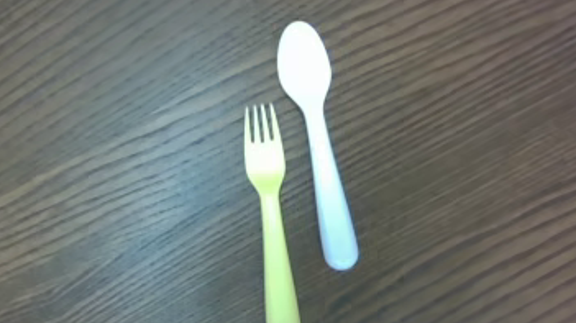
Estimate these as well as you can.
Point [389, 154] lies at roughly 0.366 m from the camera.
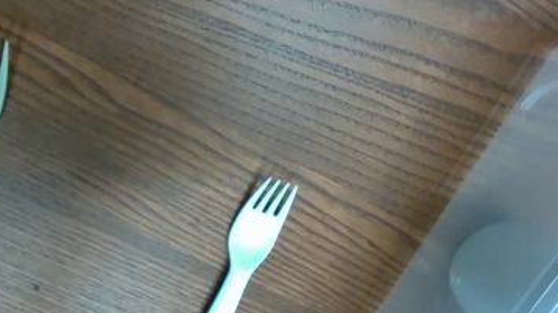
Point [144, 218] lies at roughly 0.261 m from the camera.
